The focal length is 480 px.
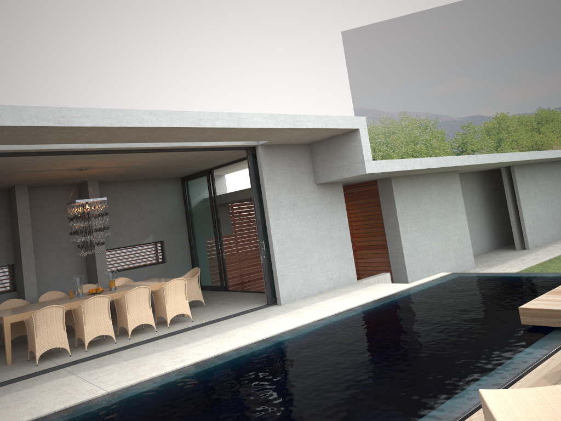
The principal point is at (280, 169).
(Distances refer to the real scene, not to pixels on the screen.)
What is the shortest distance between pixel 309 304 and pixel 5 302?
6.05 m

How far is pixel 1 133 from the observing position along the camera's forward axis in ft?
19.7

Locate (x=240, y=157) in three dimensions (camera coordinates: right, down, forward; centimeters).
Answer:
(-94, -30, 1147)

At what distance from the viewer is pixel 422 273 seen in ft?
41.8

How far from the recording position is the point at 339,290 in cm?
1045

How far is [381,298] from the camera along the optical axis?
8.95m

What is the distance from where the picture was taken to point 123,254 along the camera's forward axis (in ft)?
42.1

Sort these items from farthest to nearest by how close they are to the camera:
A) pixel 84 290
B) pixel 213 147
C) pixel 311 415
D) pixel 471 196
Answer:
pixel 471 196 > pixel 84 290 > pixel 213 147 > pixel 311 415

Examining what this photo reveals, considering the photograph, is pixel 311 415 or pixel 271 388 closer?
pixel 311 415

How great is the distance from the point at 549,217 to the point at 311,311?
44.4 feet

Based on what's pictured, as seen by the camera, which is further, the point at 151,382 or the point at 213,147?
the point at 213,147

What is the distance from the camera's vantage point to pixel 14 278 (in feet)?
36.5

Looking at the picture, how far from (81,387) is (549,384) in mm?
5253

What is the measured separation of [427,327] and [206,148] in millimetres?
5107

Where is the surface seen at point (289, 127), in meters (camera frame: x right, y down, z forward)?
(0.16, -0.74, 8.54)

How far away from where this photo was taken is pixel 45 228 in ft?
38.0

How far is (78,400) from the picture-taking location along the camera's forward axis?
559 centimetres

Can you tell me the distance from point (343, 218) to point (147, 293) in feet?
15.4

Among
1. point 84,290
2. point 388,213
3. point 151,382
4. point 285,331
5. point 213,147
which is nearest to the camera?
point 151,382

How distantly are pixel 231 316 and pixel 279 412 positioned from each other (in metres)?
4.84

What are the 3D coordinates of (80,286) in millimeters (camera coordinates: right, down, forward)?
(-15420, 9039, 37385)

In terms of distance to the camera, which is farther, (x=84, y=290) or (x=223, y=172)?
(x=223, y=172)

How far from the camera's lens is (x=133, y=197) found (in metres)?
13.1
